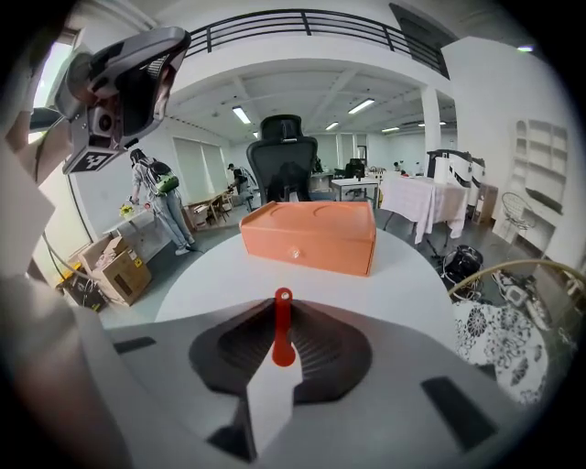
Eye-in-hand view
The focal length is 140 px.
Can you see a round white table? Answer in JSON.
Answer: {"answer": true}
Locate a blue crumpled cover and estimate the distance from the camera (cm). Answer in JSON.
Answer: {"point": null, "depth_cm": null}
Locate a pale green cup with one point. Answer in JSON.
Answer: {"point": null}
